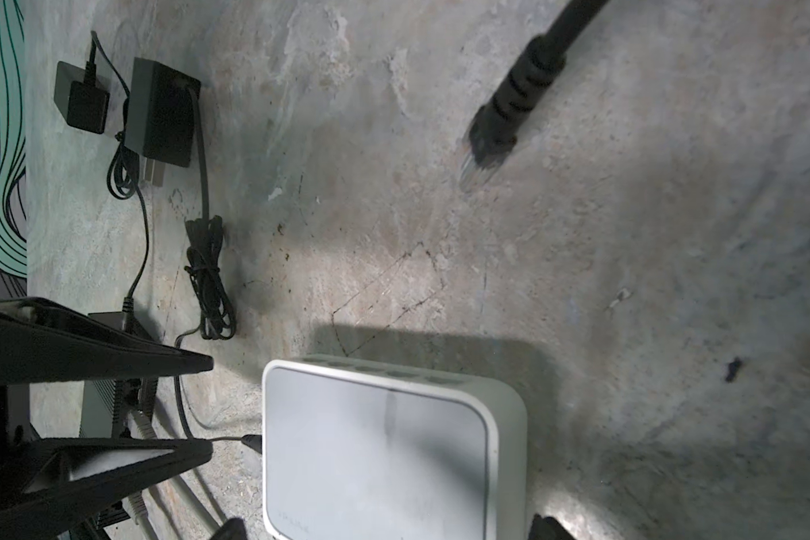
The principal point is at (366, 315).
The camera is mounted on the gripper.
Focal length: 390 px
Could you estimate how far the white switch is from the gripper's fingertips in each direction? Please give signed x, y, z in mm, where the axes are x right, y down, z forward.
(-1, -1, 28)
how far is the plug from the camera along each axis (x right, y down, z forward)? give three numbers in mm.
(25, -41, 107)
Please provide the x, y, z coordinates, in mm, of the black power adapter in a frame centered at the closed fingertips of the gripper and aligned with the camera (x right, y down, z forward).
(-126, -157, 122)
